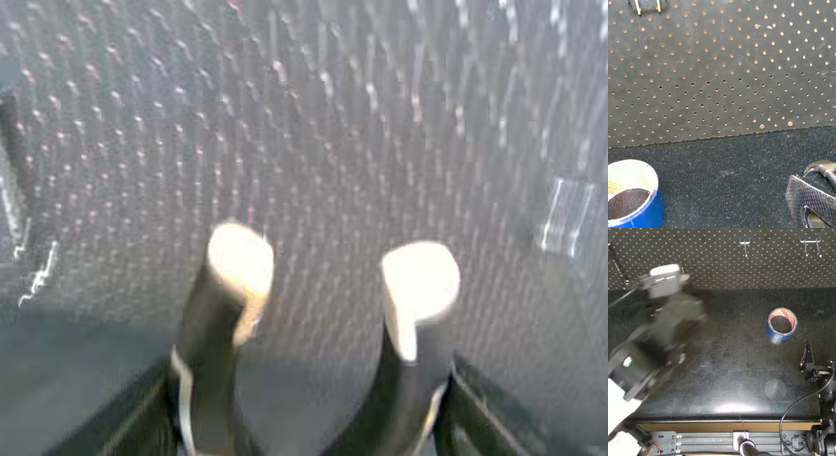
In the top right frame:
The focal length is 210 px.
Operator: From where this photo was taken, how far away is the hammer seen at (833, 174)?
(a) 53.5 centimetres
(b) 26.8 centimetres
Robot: (b)
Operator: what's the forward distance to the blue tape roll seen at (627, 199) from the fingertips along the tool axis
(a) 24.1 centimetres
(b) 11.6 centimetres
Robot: (b)
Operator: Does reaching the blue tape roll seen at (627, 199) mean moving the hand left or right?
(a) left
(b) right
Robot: (a)
